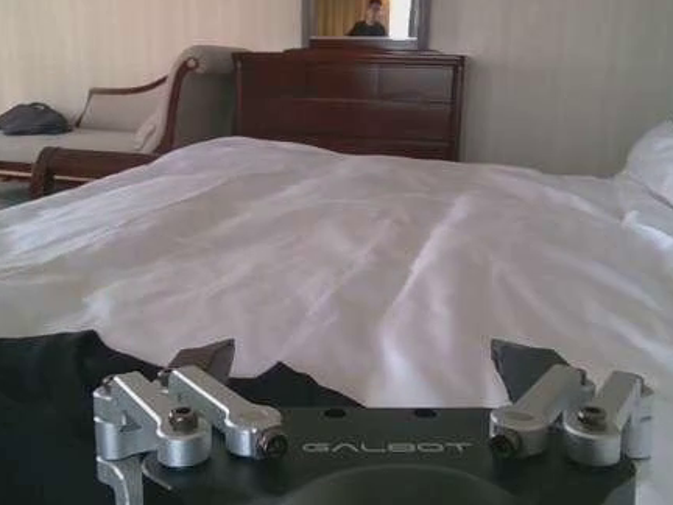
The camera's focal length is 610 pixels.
How far is the spot at pixel (580,144) from me, looking through this camera in centimeters? Leave out the unit. -> 316.0
Estimate the distance from the camera to the spot at pixel (243,200). Use centimeters. Leave out the unit. -> 96.4
If I'm looking through this camera, how far away is the spot at pixel (519,251) in centimeters? Leave out the unit. -> 71.9
Estimate depth: the spot at pixel (47,175). Use centimeters. Leave out the unit. -> 172.6
Let me know the depth of the spot at pixel (522,127). Use centimeters. Leave out the unit. -> 321.0
In this photo, does the spot at pixel (165,198) lie less than 60 cm from the point the shot was taken from? Reply YES or NO. -> NO
What's the depth to the spot at pixel (58,257) in centimeters? Leave out the unit. -> 67.0
Judging from the image, how far is the spot at pixel (522,127) from the spot at pixel (580,144) in centimeters? Leave out the unit. -> 30.8
